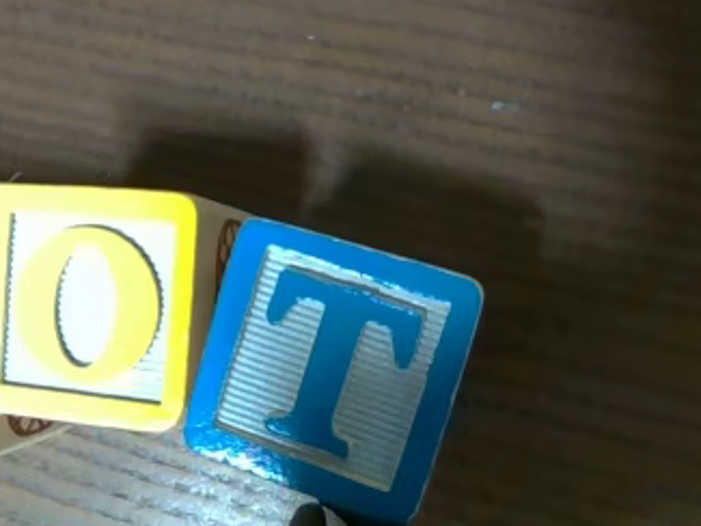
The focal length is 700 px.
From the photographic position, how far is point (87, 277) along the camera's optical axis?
8.7cm

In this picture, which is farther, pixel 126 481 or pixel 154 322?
pixel 126 481

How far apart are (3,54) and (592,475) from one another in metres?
0.120

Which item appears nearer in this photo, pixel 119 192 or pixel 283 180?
pixel 119 192

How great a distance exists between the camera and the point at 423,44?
112 millimetres

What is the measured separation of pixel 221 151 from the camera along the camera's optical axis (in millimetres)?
116

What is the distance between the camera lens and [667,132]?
0.106m

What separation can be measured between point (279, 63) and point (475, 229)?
41 mm

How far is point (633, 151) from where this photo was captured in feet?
0.350

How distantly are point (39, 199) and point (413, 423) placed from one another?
0.178ft

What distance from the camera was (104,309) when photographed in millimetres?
86

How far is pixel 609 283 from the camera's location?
0.349 feet

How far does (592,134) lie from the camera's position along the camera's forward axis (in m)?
0.108

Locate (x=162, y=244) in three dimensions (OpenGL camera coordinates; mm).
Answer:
(-23, 2, -86)

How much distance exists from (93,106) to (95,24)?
0.045ft

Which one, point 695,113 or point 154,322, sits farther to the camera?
point 695,113

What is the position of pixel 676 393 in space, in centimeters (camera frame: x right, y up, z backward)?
(4.8, -2.0, -10.4)

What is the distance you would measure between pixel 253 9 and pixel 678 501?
0.332ft

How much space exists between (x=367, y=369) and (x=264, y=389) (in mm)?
13

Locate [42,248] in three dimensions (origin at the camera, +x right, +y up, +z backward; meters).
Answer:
(-0.039, 0.002, -0.088)

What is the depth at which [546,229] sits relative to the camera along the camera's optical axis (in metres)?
0.108
